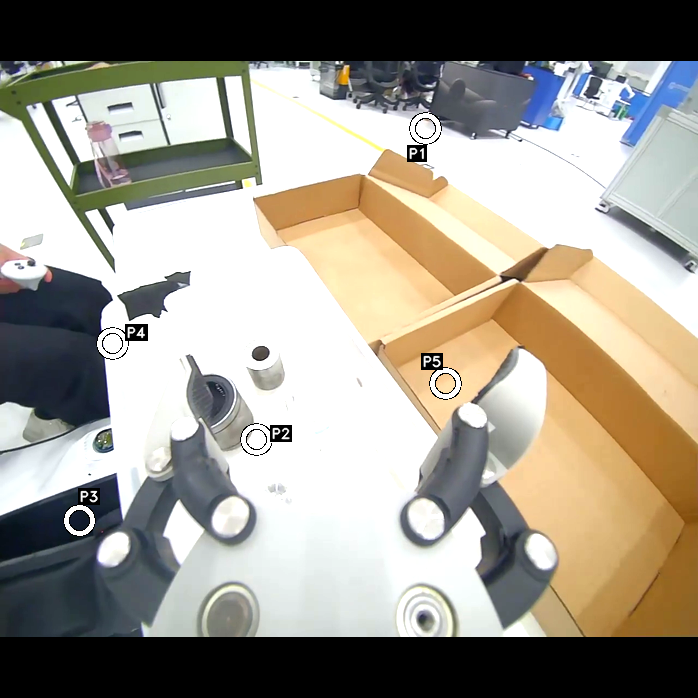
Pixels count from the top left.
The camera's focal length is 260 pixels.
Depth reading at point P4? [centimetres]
21 cm.

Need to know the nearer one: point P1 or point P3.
Point P3.

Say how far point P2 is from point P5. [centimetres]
22 cm.

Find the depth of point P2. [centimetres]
26 cm.

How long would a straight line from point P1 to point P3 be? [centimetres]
375 cm.

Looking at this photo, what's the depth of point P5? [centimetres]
30 cm.

